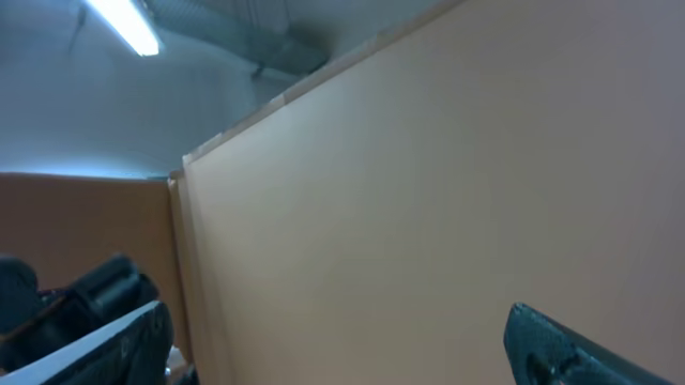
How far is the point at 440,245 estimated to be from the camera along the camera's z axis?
1.870 feet

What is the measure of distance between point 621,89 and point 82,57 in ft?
8.561

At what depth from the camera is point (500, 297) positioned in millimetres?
515

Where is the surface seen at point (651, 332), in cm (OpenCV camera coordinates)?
(37.0, 16.7, 40.9)

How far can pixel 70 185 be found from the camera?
2.880 feet

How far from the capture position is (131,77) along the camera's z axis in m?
2.237

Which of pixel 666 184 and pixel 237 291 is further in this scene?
pixel 237 291

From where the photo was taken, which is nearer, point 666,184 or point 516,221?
point 666,184

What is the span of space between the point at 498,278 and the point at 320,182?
376 millimetres

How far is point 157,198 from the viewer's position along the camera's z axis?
3.447 ft

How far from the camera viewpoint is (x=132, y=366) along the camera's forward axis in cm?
7.9

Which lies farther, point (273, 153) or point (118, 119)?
point (118, 119)

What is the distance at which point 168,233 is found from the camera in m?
1.049

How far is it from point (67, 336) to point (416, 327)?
0.489m

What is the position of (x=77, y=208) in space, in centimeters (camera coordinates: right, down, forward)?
(-67.0, 4.3, 88.0)

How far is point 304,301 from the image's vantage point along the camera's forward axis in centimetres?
76.6

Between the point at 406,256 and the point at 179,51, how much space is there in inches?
99.83
